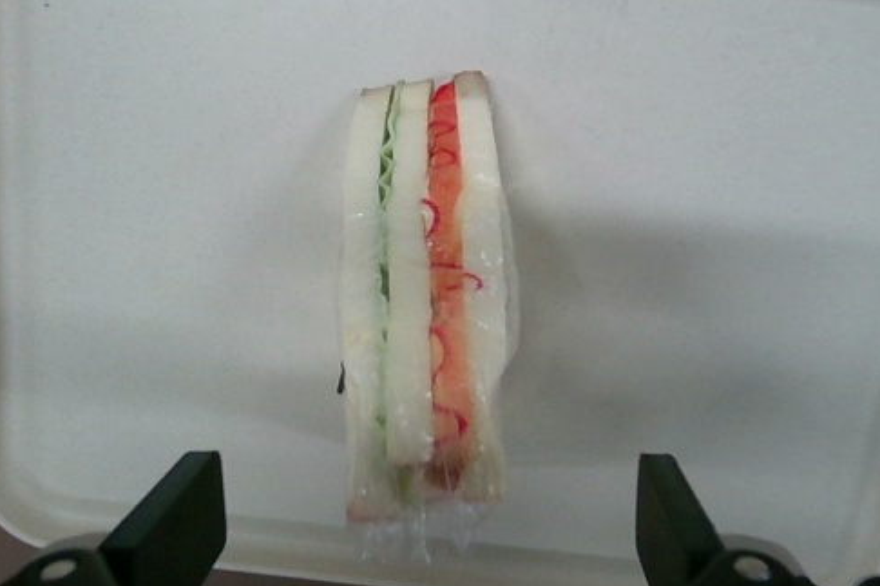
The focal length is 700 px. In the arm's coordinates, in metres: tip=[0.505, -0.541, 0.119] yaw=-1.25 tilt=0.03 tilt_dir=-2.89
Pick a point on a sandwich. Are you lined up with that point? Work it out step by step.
Sandwich: pixel (424, 302)
Spot straight below the gripper: (443, 411)
Error right in the image ≈ -0.006 m
Error up in the image ≈ 0.027 m
Image right, in the arm's axes = (cos(yaw), sin(yaw)) = (cos(-1.25), sin(-1.25)) = (0.315, -0.949)
Image up, in the arm's axes = (-sin(yaw), cos(yaw)) = (0.949, 0.315)
Move = error right * image right + error up * image up = -0.006 * (0.315, -0.949) + 0.027 * (0.949, 0.315) = (0.024, 0.014) m
New position = tip + move = (0.505, -0.541) + (0.024, 0.014) = (0.529, -0.527) m
Length of the move = sqrt(0.024^2 + 0.014^2) = 0.028 m
Lined up (within 0.02 m)? 0.028 >= 0.02, so no
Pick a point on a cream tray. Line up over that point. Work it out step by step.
Cream tray: pixel (755, 194)
Spot straight below the gripper: (443, 411)
Error right in the image ≈ 0.115 m
Error up in the image ≈ 0.047 m
Image right, in the arm's axes = (cos(yaw), sin(yaw)) = (cos(-1.25), sin(-1.25)) = (0.315, -0.949)
Image up, in the arm's axes = (-sin(yaw), cos(yaw)) = (0.949, 0.315)
Move = error right * image right + error up * image up = 0.115 * (0.315, -0.949) + 0.047 * (0.949, 0.315) = (0.081, -0.094) m
New position = tip + move = (0.505, -0.541) + (0.081, -0.094) = (0.586, -0.635) m
Length of the move = sqrt(0.081^2 + (-0.094)^2) = 0.124 m
Lined up before moving (within 0.02 m)? 0.124 >= 0.02, so no
